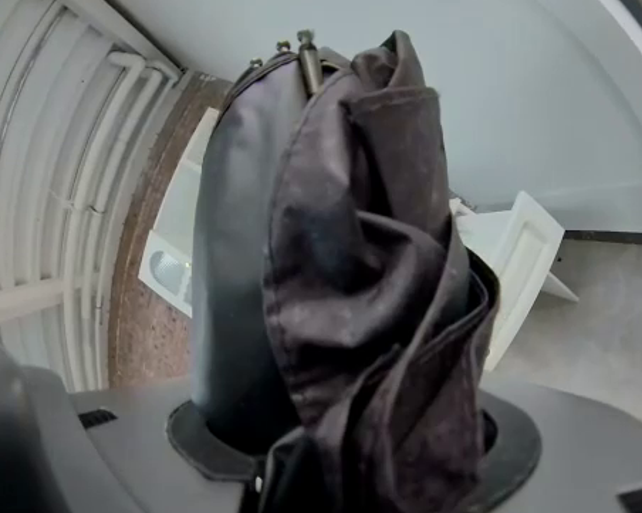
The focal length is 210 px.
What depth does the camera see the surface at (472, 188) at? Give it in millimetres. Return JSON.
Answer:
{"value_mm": 988}
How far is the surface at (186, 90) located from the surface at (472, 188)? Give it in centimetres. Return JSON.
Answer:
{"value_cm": 210.7}
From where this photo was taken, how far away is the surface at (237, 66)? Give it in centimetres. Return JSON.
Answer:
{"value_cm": 100.0}
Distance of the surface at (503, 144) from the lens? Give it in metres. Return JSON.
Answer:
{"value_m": 0.550}
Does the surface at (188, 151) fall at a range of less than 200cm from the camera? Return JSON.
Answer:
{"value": true}
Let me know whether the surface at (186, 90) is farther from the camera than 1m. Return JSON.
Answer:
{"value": true}
